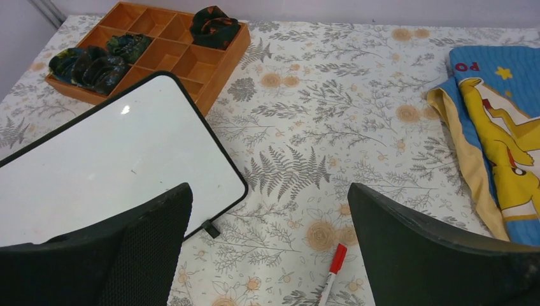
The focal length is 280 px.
**If the gripper slid straight sideways into the red cap at pixel (342, 248), which side of the red cap at pixel (342, 248), as the camera sees it, would not take the hit, right or left?
1: left
2: right**
2

**Reading the camera's view from left to right, is the gripper reached before the red cap at pixel (342, 248)?
1: no
2: yes**
2

**To set a sponge in the opposite half of the image from the part of the whiteboard at pixel (139, 146), should the robot put it in the left or right half?
1: left
2: right**
2

